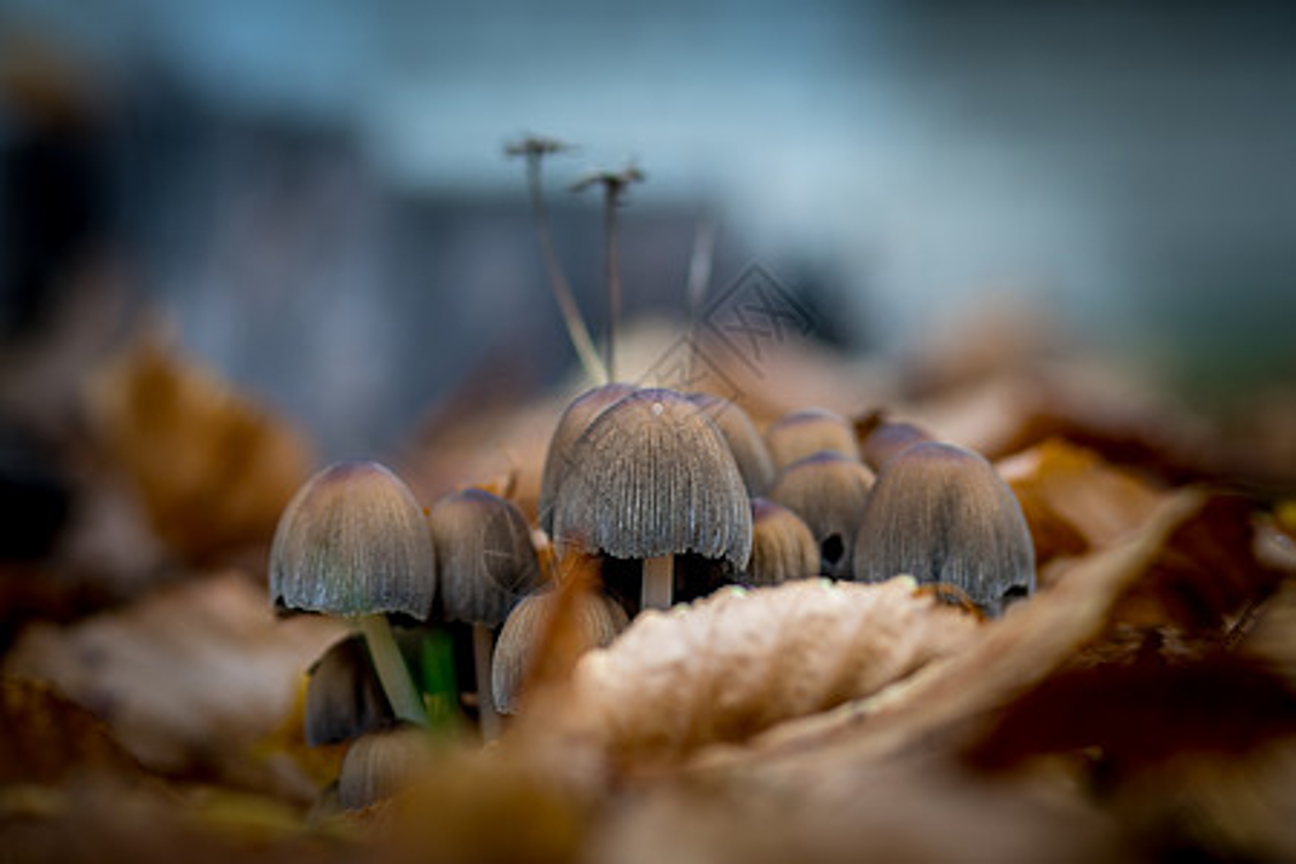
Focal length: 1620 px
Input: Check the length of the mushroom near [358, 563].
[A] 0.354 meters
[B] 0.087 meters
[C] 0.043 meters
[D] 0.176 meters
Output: [C] 0.043 meters
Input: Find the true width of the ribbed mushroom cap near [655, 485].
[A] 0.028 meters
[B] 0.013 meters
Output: [A] 0.028 meters
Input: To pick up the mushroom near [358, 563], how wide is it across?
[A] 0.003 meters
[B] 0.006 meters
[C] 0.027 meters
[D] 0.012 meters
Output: [C] 0.027 meters
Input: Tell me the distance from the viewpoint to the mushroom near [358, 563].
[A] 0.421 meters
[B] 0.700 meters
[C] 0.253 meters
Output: [C] 0.253 meters
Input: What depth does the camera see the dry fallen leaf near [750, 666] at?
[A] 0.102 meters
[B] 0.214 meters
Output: [B] 0.214 meters
